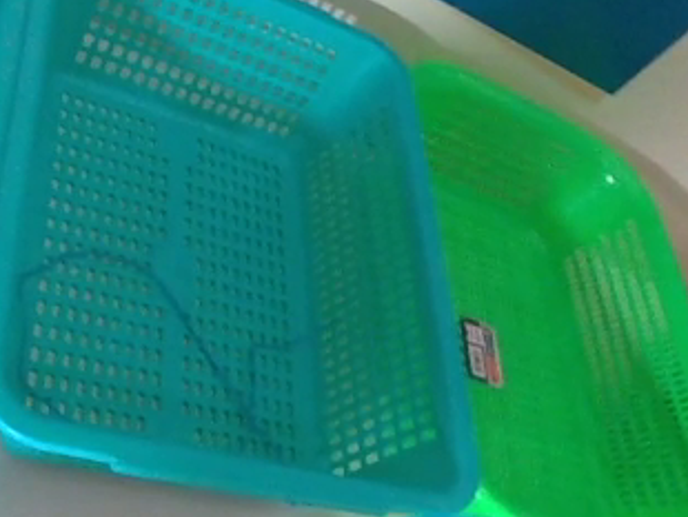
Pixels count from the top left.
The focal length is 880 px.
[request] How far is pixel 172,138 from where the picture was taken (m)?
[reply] 0.608m
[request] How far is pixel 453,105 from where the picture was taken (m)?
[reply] 0.702m
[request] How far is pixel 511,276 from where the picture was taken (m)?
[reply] 0.753m
